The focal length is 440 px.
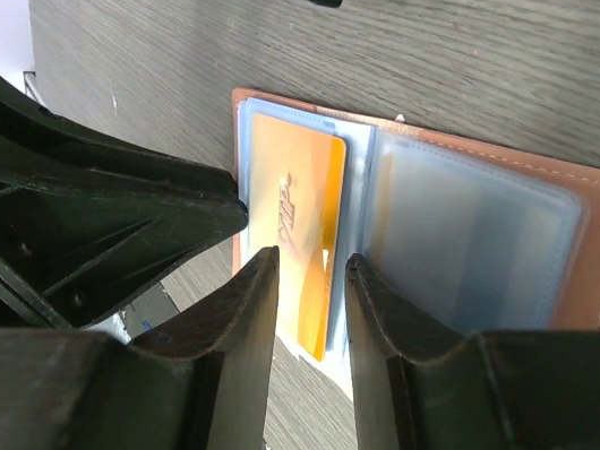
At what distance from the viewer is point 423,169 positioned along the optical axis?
121mm

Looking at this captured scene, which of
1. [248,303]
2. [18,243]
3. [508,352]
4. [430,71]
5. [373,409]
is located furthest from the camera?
[18,243]

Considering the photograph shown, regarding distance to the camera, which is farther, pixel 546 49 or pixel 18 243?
pixel 18 243

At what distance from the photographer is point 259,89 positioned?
0.183m

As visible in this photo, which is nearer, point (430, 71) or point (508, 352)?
point (508, 352)

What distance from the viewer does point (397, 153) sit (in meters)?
0.127

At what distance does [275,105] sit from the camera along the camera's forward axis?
0.166 m

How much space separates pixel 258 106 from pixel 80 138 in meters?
0.070

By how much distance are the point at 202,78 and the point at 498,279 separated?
173 mm

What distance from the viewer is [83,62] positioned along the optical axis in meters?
0.390

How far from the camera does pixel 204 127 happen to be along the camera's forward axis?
0.230 m

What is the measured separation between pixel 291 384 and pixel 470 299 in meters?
0.117

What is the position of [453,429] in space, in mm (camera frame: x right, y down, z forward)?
(15, 19, 42)

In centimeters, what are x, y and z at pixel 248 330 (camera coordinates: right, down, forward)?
(-1.0, 2.0, 8.5)

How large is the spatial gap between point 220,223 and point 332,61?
78 mm

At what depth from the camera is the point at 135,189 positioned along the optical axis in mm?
161

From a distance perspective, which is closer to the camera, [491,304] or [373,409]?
[373,409]

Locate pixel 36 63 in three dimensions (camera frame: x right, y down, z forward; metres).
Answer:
(-0.331, -0.203, 0.559)

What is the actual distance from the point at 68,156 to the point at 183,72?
3.51 inches

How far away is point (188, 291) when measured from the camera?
0.952 ft

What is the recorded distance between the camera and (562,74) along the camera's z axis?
9.2 cm

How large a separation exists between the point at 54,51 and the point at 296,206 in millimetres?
434

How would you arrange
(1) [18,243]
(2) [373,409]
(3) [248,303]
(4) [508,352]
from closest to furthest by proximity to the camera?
(4) [508,352] < (2) [373,409] < (3) [248,303] < (1) [18,243]
